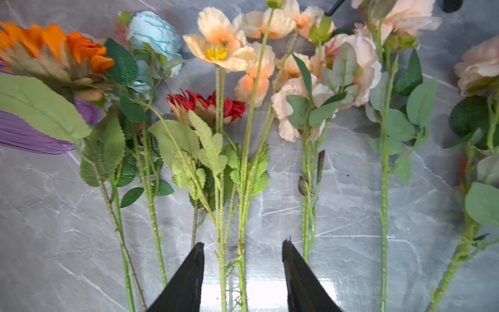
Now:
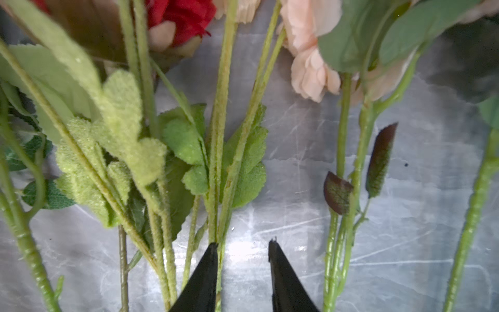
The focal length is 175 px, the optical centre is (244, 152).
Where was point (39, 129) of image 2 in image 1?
[159, 156]
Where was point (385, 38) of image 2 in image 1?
[310, 118]
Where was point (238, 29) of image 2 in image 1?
[255, 109]
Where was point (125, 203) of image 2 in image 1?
[202, 187]
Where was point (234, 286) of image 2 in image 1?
[251, 246]
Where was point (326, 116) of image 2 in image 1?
[300, 149]
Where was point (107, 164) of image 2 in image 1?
[196, 169]
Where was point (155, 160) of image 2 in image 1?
[223, 162]
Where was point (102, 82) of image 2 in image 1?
[212, 136]
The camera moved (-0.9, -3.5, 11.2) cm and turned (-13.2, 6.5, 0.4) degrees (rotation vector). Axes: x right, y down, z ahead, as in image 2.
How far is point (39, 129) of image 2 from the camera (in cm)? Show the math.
Same point in image 1: (159, 156)
Lens distortion: small
Without the rotation = (159, 156) rotated by (13.2, -6.5, -0.4) degrees = (130, 115)
Parallax in x = 130 - 39 = 91 px
Pixels from centre = 130 - 244 = -114 px
Depth = (focal length * move right - pixels from centre * move ahead) / parallax = (175 * (-0.9) - (-114) * 11.2) / 91 = (-157.5 - (-1276.8)) / 91 = 1119.3 / 91 = 12.3 cm
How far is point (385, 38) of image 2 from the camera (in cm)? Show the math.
Same point in image 1: (310, 118)
Lens distortion: small, but non-square pixels can throw off triangulation
Depth: about 7.3 cm
